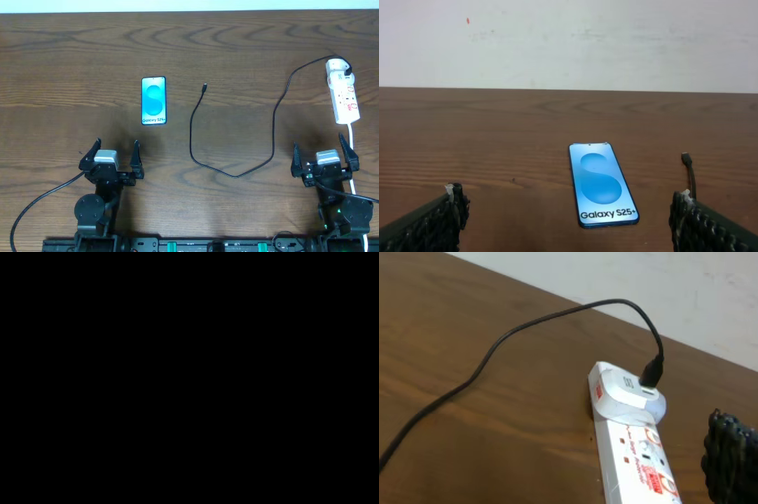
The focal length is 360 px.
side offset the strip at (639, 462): right: 104 mm
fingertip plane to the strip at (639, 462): 165 mm
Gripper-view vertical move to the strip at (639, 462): down
